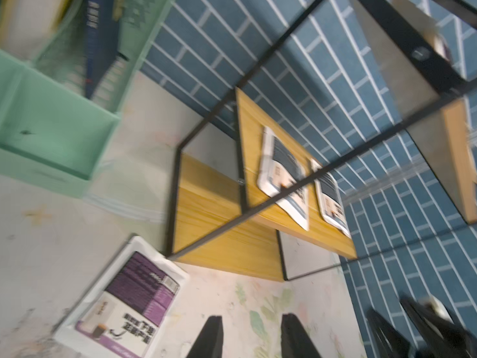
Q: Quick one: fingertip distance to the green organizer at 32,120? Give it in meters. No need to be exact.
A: 0.31 meters
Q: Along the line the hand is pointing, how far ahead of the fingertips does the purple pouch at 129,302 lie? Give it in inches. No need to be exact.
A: 5 inches
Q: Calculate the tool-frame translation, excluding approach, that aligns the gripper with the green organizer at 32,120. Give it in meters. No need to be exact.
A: left 0.24 meters / up 0.05 meters
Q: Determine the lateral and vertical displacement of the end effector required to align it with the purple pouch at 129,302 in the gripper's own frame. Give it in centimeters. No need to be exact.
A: left 15 centimeters / down 14 centimeters
